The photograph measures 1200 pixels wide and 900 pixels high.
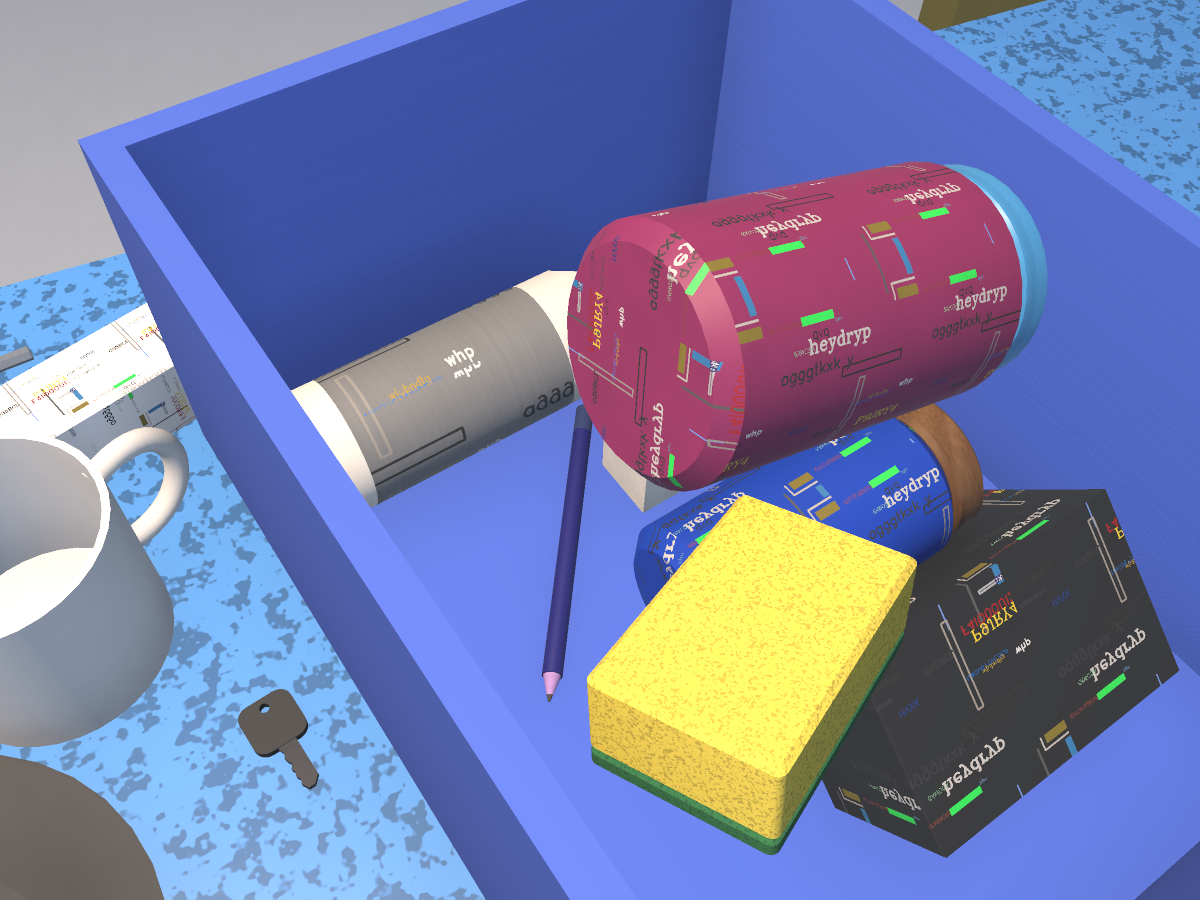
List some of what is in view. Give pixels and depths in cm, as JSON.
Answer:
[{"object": "bottle", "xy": [447, 388], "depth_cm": 47.7}, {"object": "mug", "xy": [105, 605], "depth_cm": 41.0}]

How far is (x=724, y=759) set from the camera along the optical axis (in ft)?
0.89

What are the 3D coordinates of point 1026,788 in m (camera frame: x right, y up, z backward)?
(0.145, -0.115, -0.386)

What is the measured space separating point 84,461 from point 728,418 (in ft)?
0.83

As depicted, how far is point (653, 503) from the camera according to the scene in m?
0.51

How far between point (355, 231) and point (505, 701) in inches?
8.14

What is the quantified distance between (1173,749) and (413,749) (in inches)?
11.70

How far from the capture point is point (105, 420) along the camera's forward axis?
49.5 centimetres

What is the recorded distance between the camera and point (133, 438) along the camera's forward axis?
17.36 inches

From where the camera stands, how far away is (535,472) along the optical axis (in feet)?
1.71

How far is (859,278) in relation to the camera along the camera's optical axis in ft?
1.07

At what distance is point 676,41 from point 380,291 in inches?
6.96

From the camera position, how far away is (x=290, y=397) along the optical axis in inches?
12.98

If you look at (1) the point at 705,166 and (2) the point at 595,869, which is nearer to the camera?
(2) the point at 595,869

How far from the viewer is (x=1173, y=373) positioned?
40.8 centimetres

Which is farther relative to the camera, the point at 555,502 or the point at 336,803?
the point at 555,502

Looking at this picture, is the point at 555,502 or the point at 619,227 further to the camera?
the point at 555,502

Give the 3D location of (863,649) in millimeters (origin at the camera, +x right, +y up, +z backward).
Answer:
(68, -51, -292)
